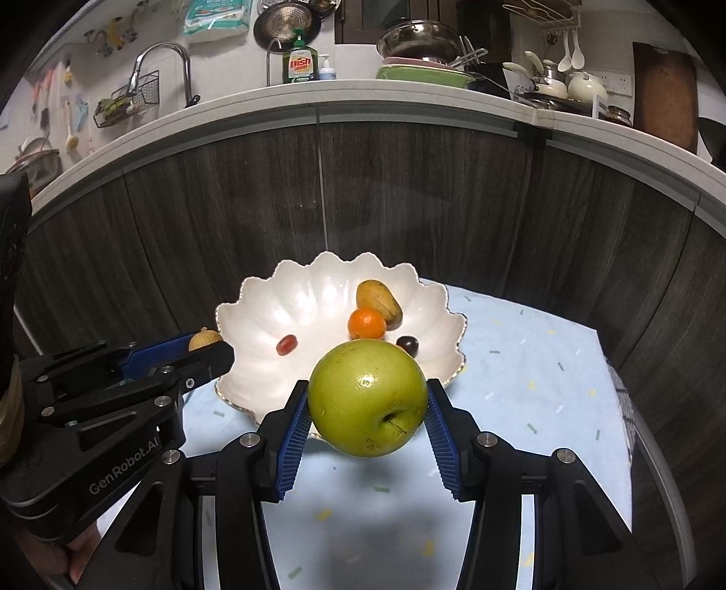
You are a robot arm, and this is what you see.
### How much is the width of the green apple?
4.5 centimetres

### For this image, determine the depth of the light blue cloth.
29.3 centimetres

### i need the depth for the green apple
9.0 centimetres

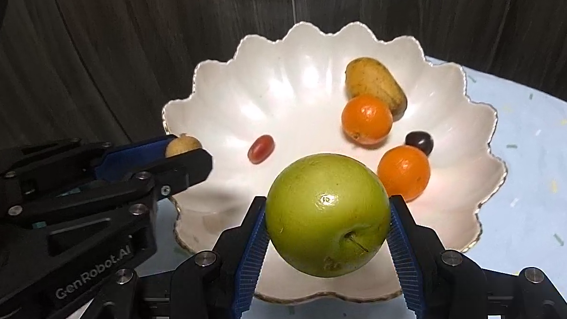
### For this image, determine the depth of the green apple.
9.0 centimetres

### i need the depth for the bowl located at (282, 89)
31.7 centimetres

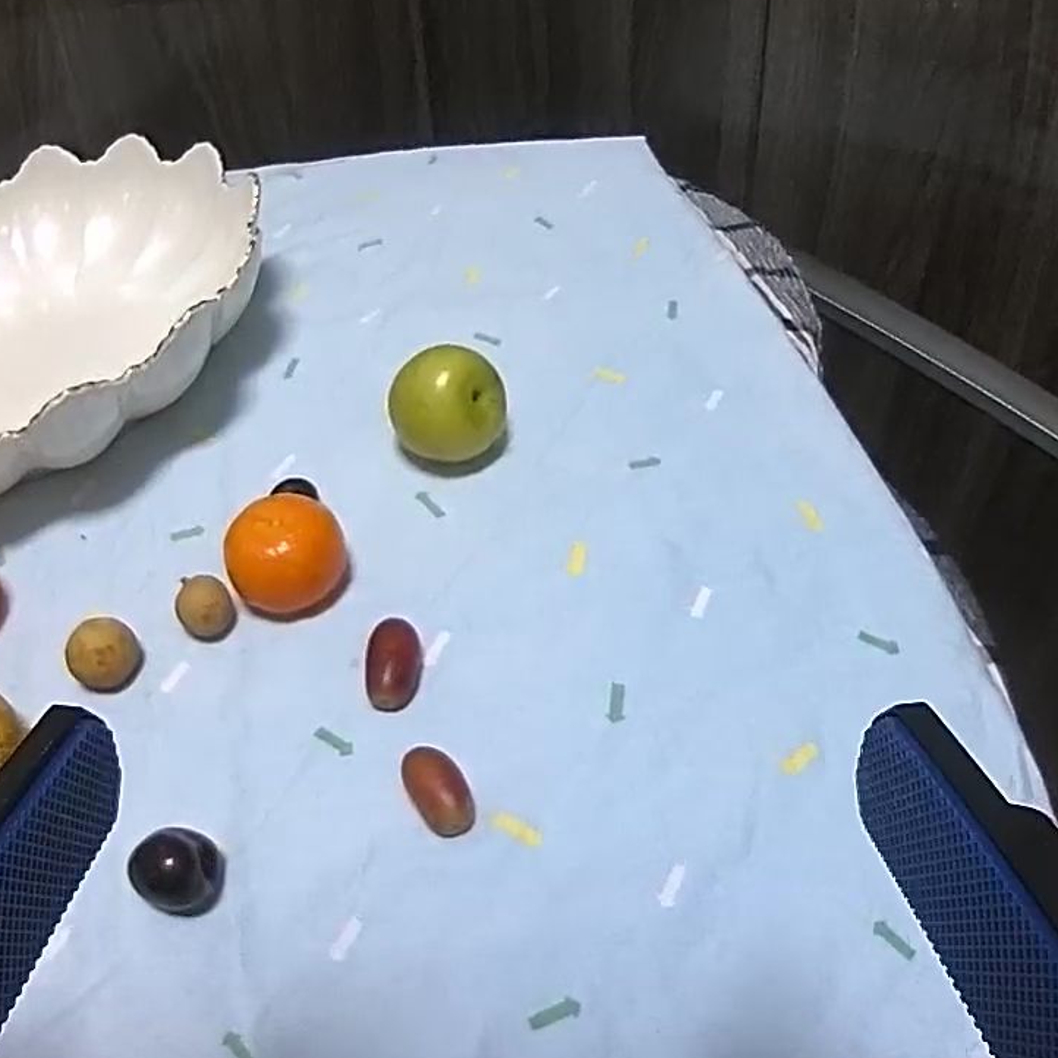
### For this image, determine the depth of the light blue patterned cloth.
21.7 centimetres

### i need the depth for the small round tan fruit located at (103, 652)
29.4 centimetres

